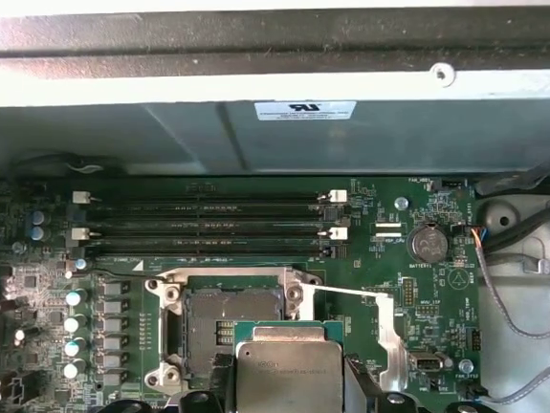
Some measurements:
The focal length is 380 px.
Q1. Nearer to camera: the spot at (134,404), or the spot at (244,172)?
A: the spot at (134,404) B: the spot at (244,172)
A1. A: the spot at (134,404)

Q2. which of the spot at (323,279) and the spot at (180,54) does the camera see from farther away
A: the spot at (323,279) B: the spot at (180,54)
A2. A: the spot at (323,279)

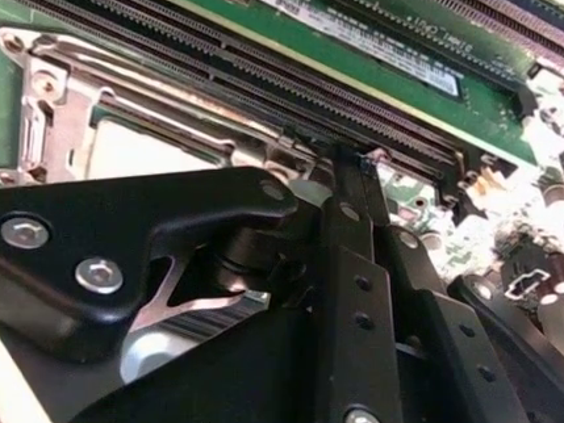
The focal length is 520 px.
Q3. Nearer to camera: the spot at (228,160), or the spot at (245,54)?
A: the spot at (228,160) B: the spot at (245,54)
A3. B: the spot at (245,54)

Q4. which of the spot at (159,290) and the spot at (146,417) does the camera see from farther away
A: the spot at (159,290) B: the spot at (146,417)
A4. A: the spot at (159,290)

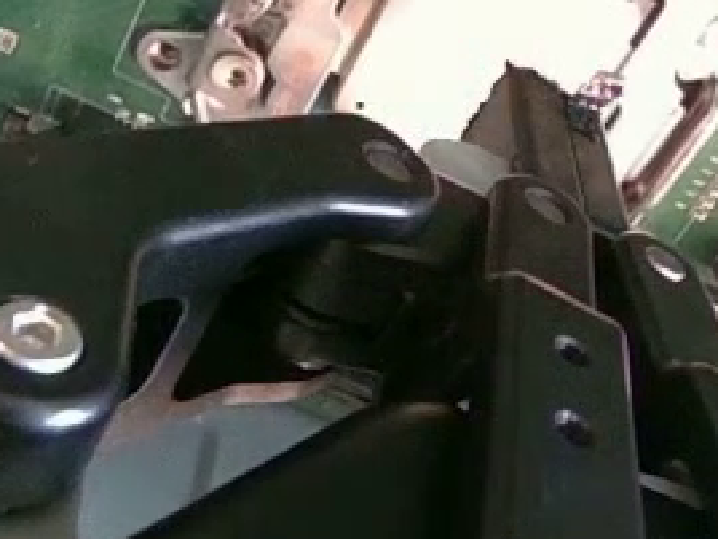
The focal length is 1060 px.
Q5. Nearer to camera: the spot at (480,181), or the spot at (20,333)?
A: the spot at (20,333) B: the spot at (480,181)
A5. A: the spot at (20,333)

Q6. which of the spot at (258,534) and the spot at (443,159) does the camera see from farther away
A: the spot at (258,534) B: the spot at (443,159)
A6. B: the spot at (443,159)

